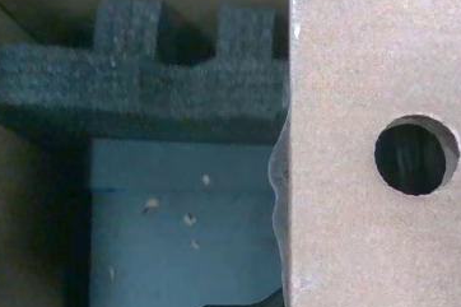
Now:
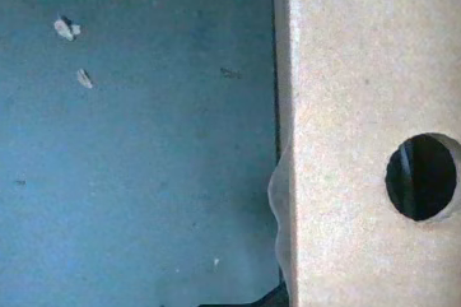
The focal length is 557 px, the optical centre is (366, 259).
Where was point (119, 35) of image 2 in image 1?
[214, 223]
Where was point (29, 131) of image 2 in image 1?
[164, 269]
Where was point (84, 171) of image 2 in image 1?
[189, 290]
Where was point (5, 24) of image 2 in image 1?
[161, 218]
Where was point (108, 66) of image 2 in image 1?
[207, 238]
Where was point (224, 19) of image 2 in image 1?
[267, 215]
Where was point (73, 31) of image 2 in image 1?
[192, 221]
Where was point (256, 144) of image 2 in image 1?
[279, 279]
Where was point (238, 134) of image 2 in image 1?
[270, 273]
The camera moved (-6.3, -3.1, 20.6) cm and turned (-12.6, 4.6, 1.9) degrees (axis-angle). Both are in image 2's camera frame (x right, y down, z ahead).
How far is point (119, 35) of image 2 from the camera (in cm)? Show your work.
Match in image 1: (214, 223)
Lens distortion: small
Corrected for the turn = (214, 223) rotated by (12.6, -4.6, -1.9) degrees = (154, 100)
Shift in y = 100 - 35 = 65 px
Pixels from centre = 100 - 259 = -159 px
Depth = (focal length * move down - pixels from centre * move ahead) / shift = (557 * (-3.1) - (-159) * 20.6) / 65 = (-1726.7 - (-3275.4)) / 65 = 1548.7 / 65 = 23.8 cm
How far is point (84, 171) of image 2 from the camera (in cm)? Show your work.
Match in image 1: (189, 290)
Lens distortion: small
Corrected for the turn = (189, 290) rotated by (12.6, -4.6, -1.9) degrees = (135, 173)
Shift in x = 135 - 84 = 51 px
Pixels from centre = 135 - 366 = -231 px
Depth = (focal length * move right - pixels from centre * move ahead) / shift = (557 * (-6.3) - (-231) * 20.6) / 51 = (-3509.1 - (-4758.6)) / 51 = 1249.5 / 51 = 24.5 cm
